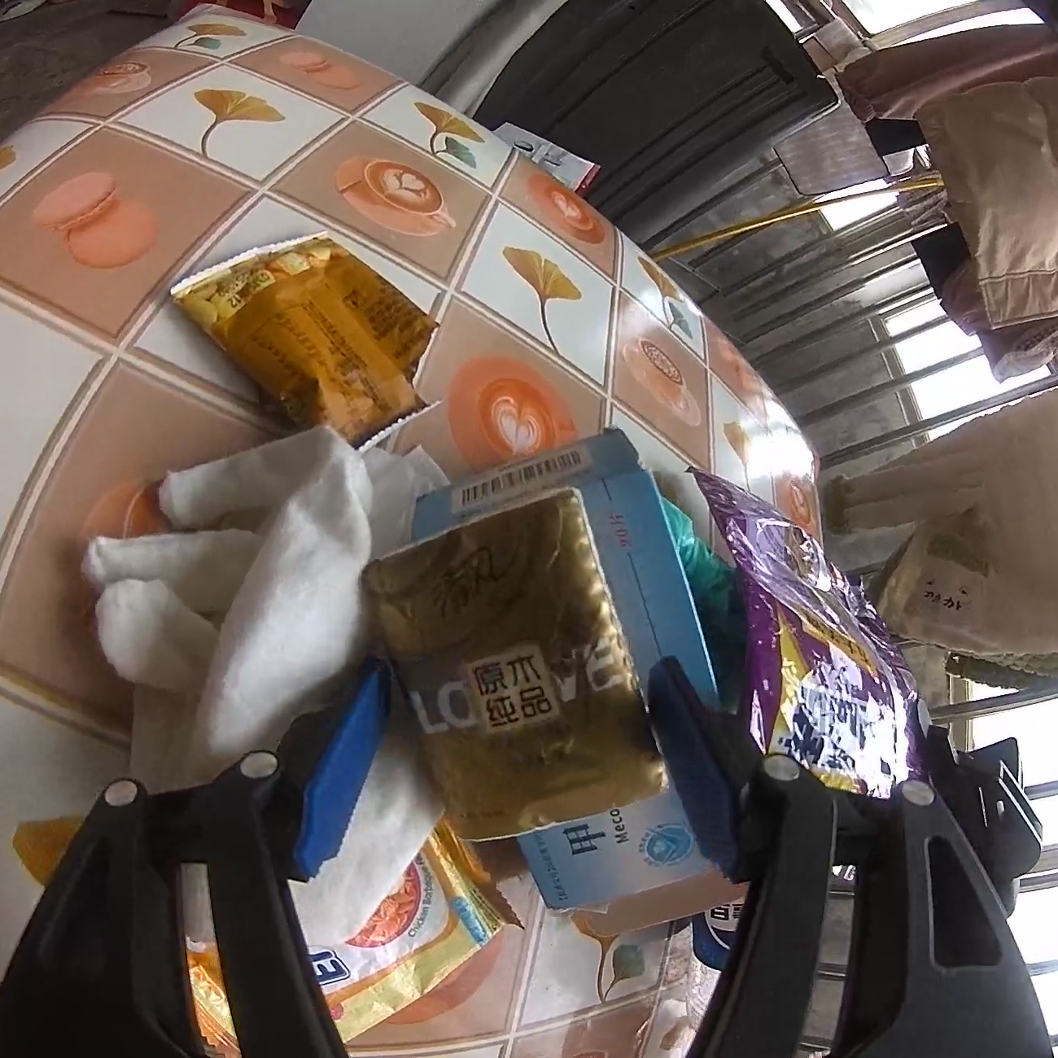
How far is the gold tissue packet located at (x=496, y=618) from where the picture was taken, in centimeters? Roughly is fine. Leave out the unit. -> 11
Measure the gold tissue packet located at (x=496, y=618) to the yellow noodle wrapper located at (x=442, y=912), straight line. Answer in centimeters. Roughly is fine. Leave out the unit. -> 10
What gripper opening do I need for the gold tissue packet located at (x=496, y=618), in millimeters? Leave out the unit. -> 50
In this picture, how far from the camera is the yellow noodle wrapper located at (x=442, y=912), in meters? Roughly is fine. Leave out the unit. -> 0.12
